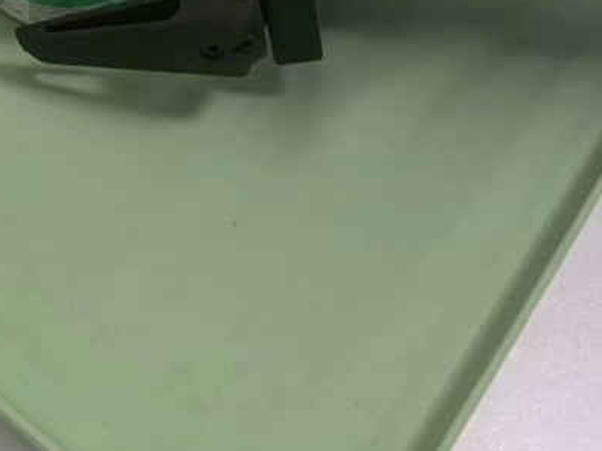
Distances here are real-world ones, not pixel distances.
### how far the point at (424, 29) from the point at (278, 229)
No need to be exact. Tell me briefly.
About 100 mm.

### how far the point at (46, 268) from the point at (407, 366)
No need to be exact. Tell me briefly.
About 109 mm.

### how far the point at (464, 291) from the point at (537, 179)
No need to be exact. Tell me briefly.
About 52 mm.

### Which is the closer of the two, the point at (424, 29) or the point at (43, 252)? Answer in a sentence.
The point at (43, 252) is in front.

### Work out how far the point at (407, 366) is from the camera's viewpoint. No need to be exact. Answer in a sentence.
The depth is 295 mm.

